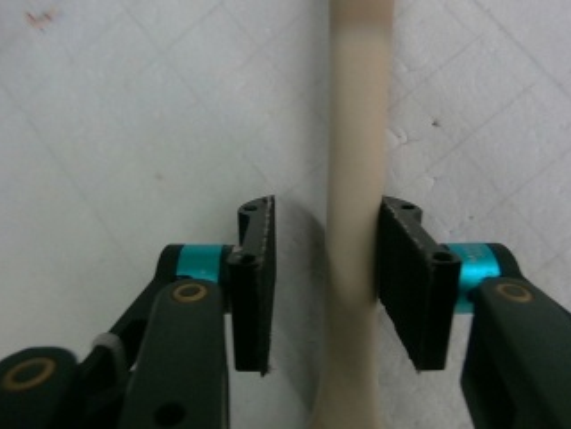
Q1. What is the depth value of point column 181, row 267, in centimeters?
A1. 7.8 cm

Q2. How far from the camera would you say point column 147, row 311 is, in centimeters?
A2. 7.1 cm

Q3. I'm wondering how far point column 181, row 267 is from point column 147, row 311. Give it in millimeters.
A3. 11 mm

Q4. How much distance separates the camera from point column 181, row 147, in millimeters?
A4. 117 mm

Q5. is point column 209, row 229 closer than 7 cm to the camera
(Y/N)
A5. N

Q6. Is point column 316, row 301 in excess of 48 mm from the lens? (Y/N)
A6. Y

